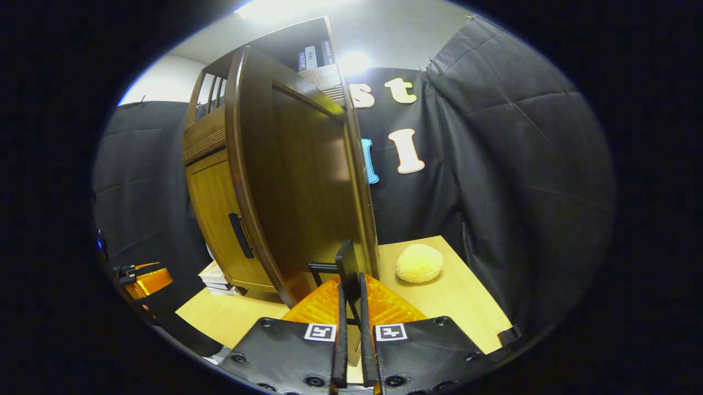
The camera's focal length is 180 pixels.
the table near <461, 296> z-depth = 15 in.
point <449, 165> vs point <427, 256> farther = Point <449, 165>.
d(the table near <461, 296>, point <474, 227>) = 21 in.
point <418, 179> distance from lens = 40 in.
point <464, 303> observed depth = 14 in.
viewer distance to point <474, 227> = 30 in.
estimated depth of point <379, 105> = 38 in.
line length point <379, 105> to point <464, 303> = 47 in.
